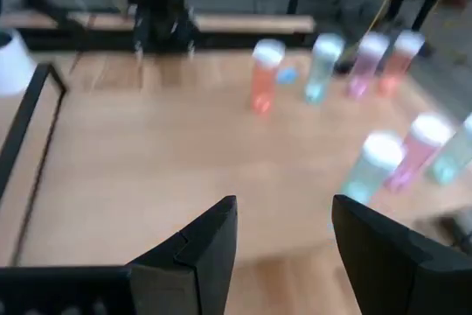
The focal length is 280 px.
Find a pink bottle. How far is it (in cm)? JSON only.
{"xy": [374, 44], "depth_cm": 29.3}
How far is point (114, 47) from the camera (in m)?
0.58
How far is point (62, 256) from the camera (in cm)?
17.3
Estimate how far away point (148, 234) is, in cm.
19.0
